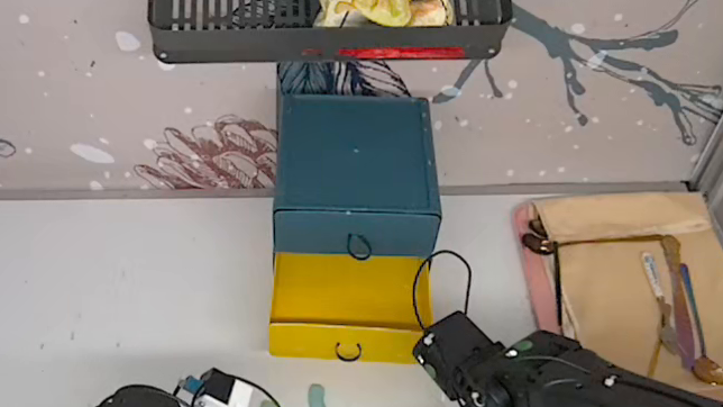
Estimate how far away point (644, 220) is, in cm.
117.4
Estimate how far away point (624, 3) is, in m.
1.072
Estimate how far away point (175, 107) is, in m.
1.180
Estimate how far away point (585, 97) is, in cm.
119.1
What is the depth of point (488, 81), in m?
1.165
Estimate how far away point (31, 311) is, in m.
1.109
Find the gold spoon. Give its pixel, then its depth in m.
(710, 370), 1.007 m
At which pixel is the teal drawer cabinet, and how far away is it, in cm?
(360, 174), 94.5 cm
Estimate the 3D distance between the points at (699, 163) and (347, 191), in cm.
65.2
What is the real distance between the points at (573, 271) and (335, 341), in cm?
40.3
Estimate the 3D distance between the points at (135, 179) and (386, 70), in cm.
41.5
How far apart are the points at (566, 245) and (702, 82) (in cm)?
30.7
